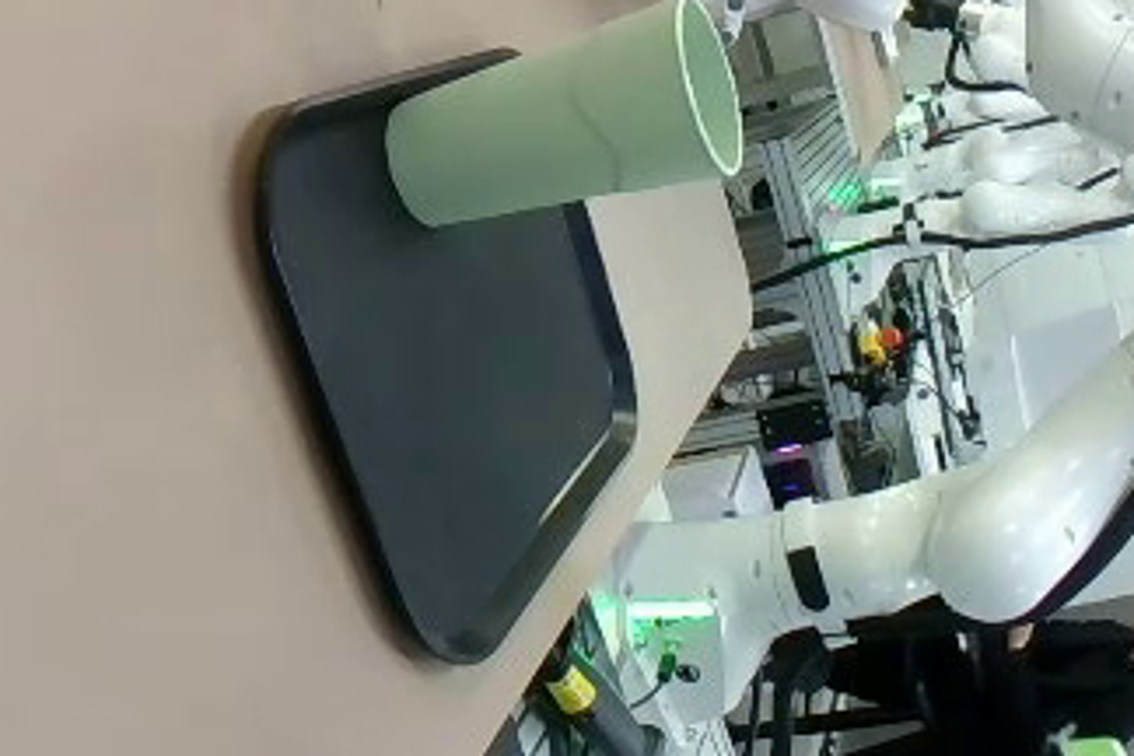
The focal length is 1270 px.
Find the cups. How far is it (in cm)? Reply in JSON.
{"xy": [565, 120], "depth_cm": 56.1}
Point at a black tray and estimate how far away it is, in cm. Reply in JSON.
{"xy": [460, 372], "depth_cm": 63.1}
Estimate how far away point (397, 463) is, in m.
0.554
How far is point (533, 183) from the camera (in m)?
0.586
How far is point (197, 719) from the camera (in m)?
0.398
